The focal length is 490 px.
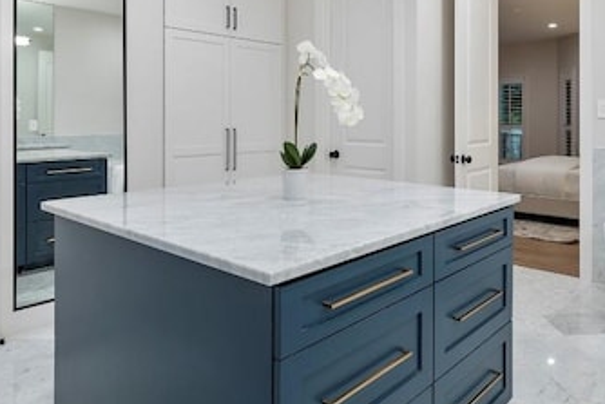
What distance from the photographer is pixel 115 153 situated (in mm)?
3235

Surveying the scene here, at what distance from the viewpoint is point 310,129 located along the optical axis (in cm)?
396

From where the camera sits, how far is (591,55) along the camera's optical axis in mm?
3046

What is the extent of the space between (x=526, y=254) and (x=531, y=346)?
1781 mm

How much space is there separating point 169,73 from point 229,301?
2571mm

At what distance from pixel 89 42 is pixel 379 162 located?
6.47ft

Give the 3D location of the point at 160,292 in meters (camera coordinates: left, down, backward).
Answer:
(0.34, 0.21, -1.36)

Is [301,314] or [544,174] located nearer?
[301,314]

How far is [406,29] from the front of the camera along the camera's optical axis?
313cm

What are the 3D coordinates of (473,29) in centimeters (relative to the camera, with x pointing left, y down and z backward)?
(-120, -120, -318)

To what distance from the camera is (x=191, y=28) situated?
344 centimetres

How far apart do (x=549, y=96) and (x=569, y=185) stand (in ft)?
12.0

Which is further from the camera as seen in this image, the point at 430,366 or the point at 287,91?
the point at 287,91

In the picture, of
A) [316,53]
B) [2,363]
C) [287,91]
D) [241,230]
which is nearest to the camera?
[241,230]

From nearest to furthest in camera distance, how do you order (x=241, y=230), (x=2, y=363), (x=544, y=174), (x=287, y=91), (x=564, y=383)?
(x=241, y=230)
(x=564, y=383)
(x=2, y=363)
(x=287, y=91)
(x=544, y=174)

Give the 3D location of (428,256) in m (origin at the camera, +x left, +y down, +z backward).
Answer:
(-0.36, 0.15, -1.40)

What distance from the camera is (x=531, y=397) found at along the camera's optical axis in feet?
6.80

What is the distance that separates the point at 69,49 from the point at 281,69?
1565 mm

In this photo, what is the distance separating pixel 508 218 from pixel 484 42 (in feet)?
6.90

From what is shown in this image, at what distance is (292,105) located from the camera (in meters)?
4.00

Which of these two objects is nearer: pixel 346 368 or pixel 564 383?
pixel 346 368

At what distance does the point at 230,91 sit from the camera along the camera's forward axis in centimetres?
374

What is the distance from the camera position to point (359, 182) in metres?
2.33
